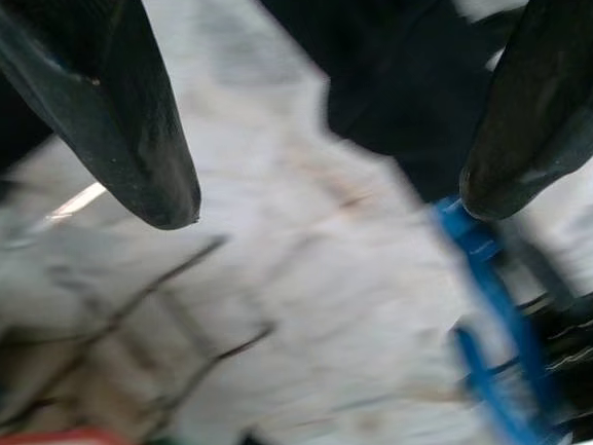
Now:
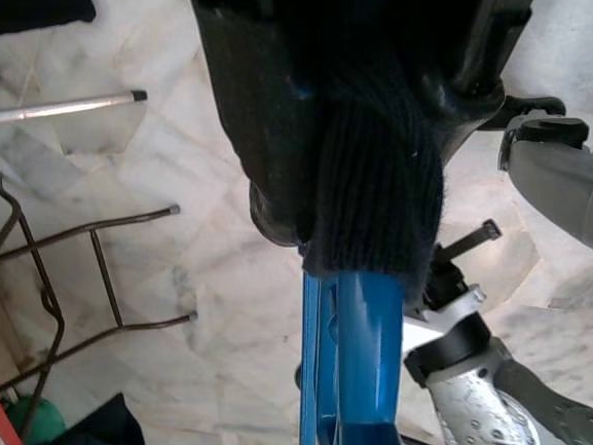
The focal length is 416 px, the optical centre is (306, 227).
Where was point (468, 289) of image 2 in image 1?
moved
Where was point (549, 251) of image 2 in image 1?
hidden
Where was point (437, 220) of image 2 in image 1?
on the gripper
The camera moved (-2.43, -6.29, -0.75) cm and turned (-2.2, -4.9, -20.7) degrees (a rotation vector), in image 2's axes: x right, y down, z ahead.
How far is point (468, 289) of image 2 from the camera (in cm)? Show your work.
Match in image 1: it moved, so can't triangulate
Estimated depth ~ 30.4 cm
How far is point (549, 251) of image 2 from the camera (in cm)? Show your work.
Match in image 1: hidden, so can't triangulate
Estimated depth ~ 88.6 cm
